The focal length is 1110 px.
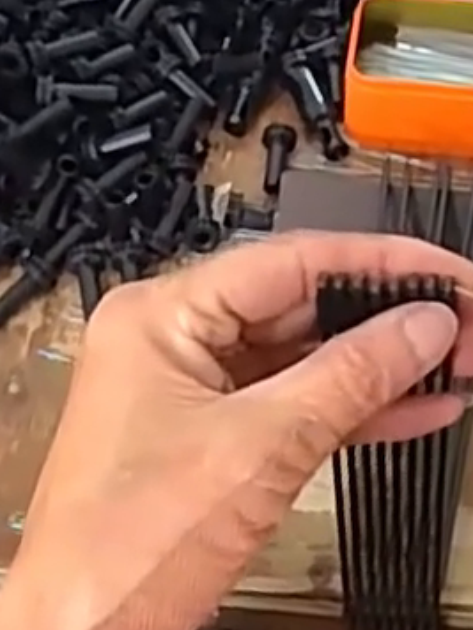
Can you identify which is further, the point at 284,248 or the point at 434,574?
the point at 434,574

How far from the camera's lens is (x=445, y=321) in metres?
0.27

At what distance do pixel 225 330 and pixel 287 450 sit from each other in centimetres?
3.6

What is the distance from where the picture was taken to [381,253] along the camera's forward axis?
0.27 meters

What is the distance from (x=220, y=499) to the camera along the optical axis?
247 millimetres

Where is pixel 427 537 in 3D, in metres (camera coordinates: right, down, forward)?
(0.078, 0.090, 0.454)

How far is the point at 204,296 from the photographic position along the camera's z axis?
26.8 centimetres

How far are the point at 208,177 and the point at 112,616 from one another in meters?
0.36

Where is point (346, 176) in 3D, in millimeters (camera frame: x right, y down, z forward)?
(55, -69, 546)

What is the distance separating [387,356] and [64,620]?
0.09 metres

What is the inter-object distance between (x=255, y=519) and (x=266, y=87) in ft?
1.29

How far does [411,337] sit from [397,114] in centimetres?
32.9

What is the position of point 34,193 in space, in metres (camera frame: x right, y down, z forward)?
(-0.098, -0.060, 0.548)

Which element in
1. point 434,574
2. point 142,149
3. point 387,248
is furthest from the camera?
point 142,149

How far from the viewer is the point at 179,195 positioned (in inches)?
21.62

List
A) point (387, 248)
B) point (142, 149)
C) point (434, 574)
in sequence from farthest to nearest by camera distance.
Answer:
point (142, 149) > point (434, 574) > point (387, 248)

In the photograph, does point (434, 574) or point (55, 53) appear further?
point (55, 53)

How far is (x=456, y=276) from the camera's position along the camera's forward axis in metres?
0.27

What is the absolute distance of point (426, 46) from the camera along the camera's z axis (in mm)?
606

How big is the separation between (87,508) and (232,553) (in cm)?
3.4

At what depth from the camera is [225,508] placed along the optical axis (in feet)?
0.81

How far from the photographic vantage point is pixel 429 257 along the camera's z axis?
0.27m

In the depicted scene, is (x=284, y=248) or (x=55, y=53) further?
(x=55, y=53)
